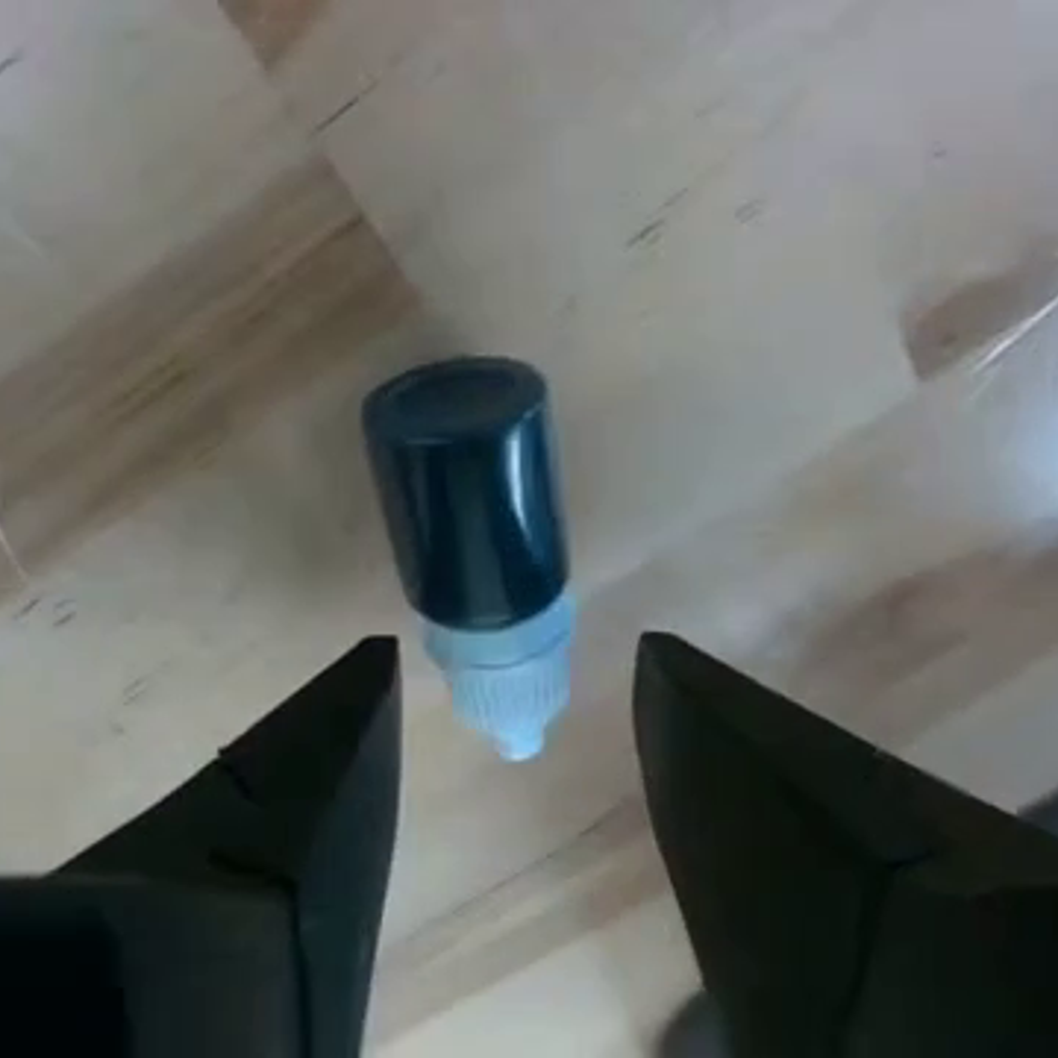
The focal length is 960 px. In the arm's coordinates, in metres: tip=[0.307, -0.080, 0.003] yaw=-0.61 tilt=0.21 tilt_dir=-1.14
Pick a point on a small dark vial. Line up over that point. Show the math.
Small dark vial: pixel (465, 536)
Where the gripper would land: (540, 687)
Error right in the image ~ -0.010 m
Error up in the image ~ 0.023 m
Image right, in the arm's axes = (cos(yaw), sin(yaw)) = (cos(-0.61), sin(-0.61)) = (0.820, -0.573)
Image up, in the arm's axes = (-sin(yaw), cos(yaw)) = (0.573, 0.820)
Move = error right * image right + error up * image up = -0.010 * (0.820, -0.573) + 0.023 * (0.573, 0.820) = (0.005, 0.025) m
Target = tip + move = (0.307, -0.080) + (0.005, 0.025) = (0.312, -0.055) m
Distance to move = sqrt(0.005**2 + 0.025**2) = 0.025 m
Lined up already (within 0.02 m)? 0.025 >= 0.02, so no
